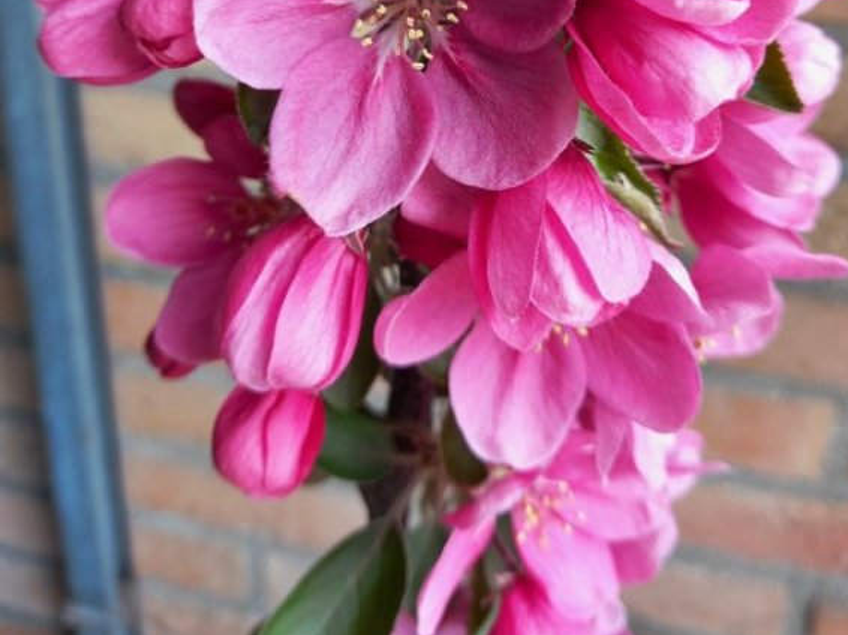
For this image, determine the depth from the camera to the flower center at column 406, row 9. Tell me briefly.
Approximately 0.191 m.
